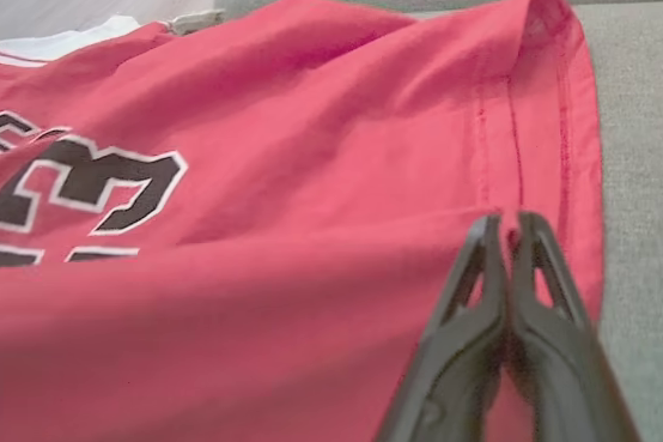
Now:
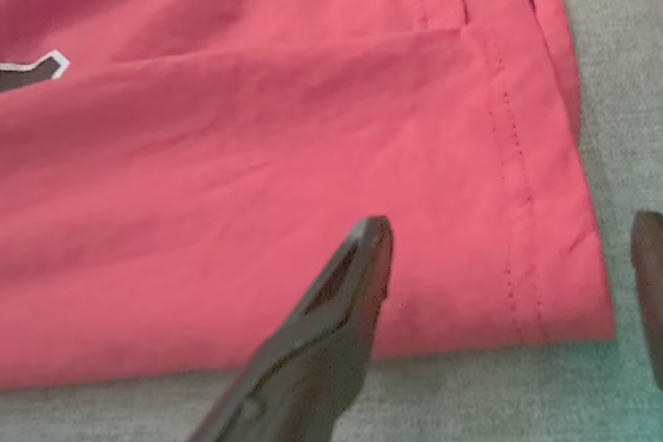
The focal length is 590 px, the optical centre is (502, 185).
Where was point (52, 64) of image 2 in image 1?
[172, 163]
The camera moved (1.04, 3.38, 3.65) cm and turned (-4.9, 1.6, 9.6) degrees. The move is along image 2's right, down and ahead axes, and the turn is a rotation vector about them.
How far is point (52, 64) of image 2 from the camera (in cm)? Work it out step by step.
Match in image 1: (172, 163)
Lens distortion: too large to triangulate
Depth: about 19.2 cm
